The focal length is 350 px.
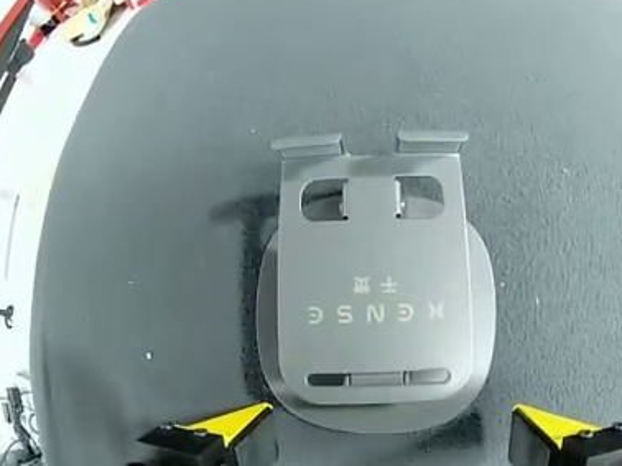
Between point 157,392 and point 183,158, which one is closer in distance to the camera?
point 157,392

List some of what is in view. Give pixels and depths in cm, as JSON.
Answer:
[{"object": "grey metal phone stand", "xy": [377, 287], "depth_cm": 9.9}]

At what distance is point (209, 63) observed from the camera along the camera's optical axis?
0.531ft

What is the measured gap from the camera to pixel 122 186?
15.3 centimetres

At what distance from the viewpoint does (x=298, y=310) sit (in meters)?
0.10

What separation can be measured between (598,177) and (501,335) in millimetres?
82

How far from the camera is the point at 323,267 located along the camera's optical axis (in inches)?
4.10

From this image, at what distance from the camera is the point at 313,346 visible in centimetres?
9.9

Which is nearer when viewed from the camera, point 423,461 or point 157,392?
point 423,461

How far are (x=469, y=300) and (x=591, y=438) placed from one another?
0.05 metres

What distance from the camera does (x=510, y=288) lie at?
4.17 inches

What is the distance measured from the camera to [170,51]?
0.570ft

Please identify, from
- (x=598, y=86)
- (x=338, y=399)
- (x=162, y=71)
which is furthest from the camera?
(x=162, y=71)

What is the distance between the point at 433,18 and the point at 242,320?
16.3cm

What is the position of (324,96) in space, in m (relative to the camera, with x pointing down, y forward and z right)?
(-0.058, 0.140, 0.003)

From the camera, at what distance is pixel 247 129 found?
0.14 metres

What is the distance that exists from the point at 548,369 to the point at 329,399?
3.13 inches

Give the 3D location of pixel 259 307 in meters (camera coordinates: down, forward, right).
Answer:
(0.026, 0.123, -0.019)
